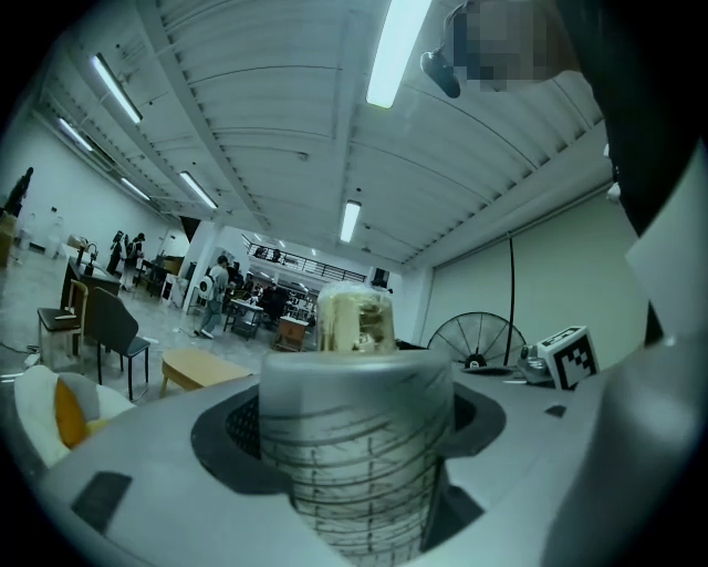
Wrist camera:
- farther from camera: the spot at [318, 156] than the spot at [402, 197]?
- No.
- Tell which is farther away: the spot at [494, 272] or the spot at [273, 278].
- The spot at [273, 278] is the farther one.
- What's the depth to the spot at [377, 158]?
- Its depth is about 1.66 m.
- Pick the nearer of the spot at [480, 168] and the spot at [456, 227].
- That would be the spot at [480, 168].
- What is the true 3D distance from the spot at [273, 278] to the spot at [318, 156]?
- Somewhere around 4.02 m.
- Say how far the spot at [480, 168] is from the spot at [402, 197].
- Straight line: 1.07 m.
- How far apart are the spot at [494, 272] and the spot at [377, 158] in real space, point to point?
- About 2.03 m.
